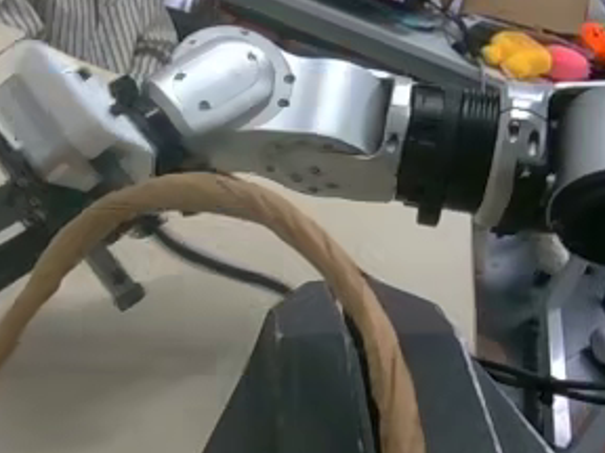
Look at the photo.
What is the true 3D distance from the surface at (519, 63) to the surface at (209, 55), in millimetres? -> approx. 901 millimetres
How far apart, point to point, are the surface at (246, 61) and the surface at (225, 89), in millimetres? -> approx. 17 millimetres
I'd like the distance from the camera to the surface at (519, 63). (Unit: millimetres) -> approx. 1181 millimetres
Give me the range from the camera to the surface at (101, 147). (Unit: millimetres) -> approx. 317 millimetres
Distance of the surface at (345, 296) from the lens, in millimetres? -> approx. 75 millimetres
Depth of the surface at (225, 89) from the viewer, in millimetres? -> approx. 355 millimetres
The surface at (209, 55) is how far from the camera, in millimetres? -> approx. 360 millimetres
